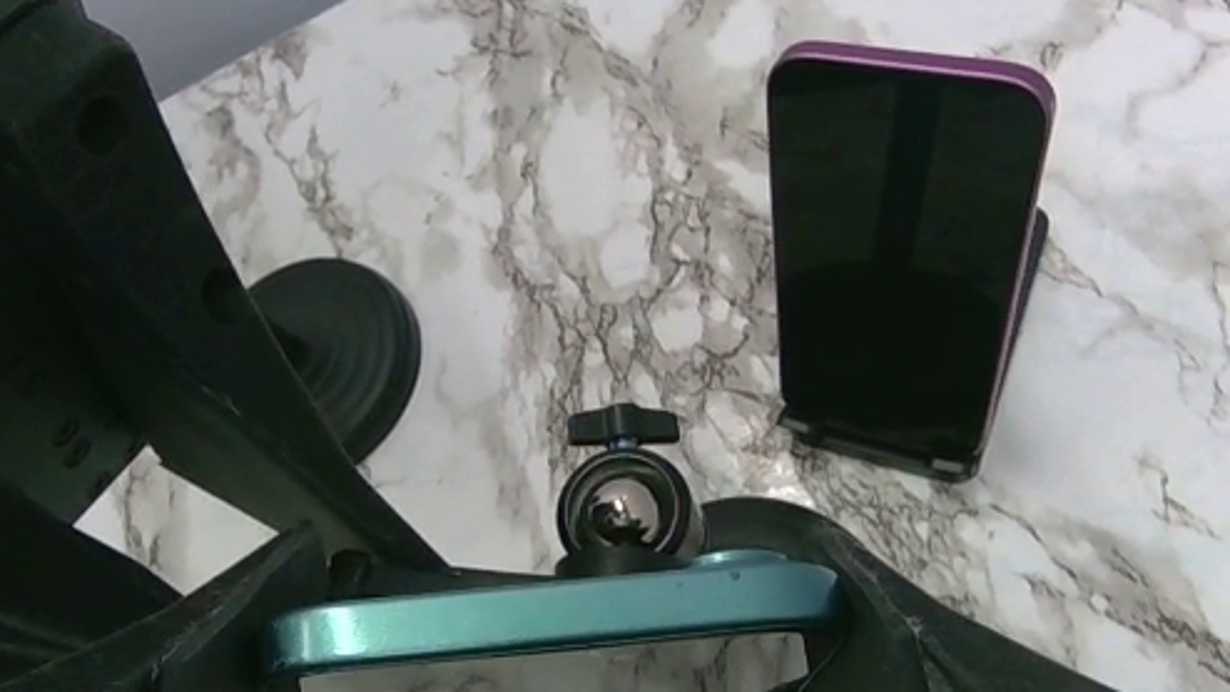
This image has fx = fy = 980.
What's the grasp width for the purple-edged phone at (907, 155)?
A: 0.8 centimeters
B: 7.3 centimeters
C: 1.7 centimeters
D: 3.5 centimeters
B
